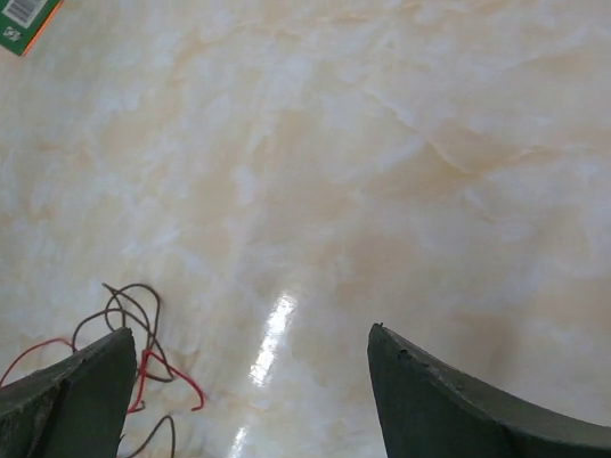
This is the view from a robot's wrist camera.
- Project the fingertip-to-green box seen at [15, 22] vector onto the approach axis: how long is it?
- I'd say 34.0 centimetres.
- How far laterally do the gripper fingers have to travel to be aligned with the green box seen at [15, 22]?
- Best guess: 21.4 centimetres to the left.
